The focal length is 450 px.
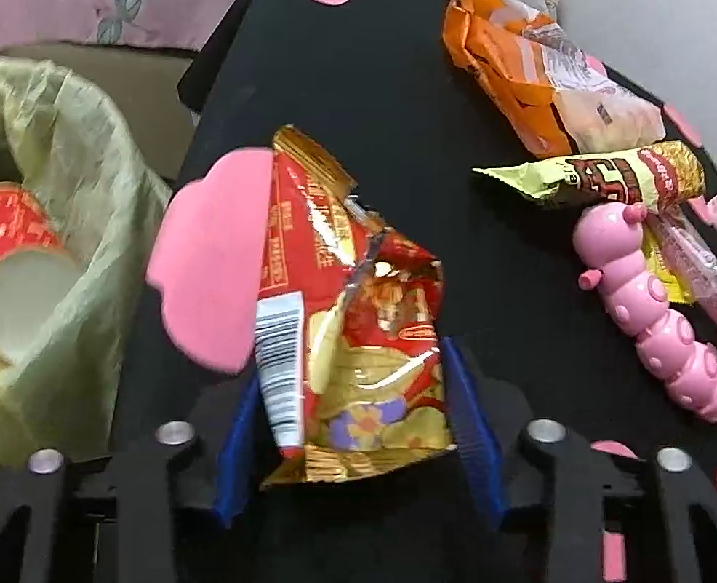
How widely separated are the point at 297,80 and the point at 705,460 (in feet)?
0.952

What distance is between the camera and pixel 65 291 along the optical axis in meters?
0.133

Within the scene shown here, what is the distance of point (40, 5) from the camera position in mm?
407

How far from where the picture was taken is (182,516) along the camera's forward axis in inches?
2.57

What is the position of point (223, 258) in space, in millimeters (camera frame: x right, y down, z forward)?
(-44, -10, 142)

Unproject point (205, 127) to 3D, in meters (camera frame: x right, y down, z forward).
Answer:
(-0.065, -0.068, 0.171)

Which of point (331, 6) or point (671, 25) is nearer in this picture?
point (331, 6)

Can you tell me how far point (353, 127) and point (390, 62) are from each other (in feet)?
0.245

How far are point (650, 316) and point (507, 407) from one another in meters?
0.130

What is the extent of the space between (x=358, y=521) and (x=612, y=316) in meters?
0.145

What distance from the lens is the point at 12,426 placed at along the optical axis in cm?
11.5

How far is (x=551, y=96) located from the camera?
0.647 feet

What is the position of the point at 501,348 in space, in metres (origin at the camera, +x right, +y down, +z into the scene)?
(0.053, 0.022, 0.161)

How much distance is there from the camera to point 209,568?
3.80 inches

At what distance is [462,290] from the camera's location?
169 millimetres

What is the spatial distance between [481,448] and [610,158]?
0.173 m

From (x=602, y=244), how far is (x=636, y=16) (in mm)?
1399

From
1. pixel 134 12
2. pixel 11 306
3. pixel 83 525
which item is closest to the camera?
pixel 83 525

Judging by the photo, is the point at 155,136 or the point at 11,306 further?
the point at 155,136

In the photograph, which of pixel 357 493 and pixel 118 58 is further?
pixel 118 58

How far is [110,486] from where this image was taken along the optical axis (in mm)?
67

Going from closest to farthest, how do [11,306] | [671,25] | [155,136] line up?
[11,306]
[155,136]
[671,25]

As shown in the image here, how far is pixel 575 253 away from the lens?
20.3 cm
